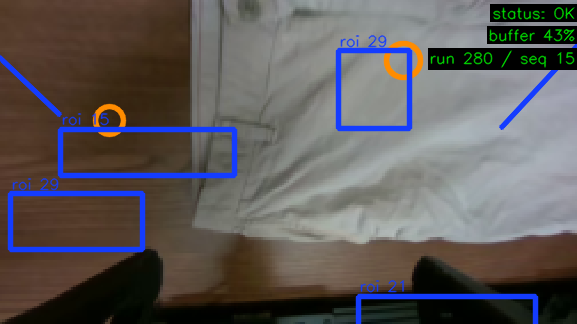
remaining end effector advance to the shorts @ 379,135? 8.2 inches
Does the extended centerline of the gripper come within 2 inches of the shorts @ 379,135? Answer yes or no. no
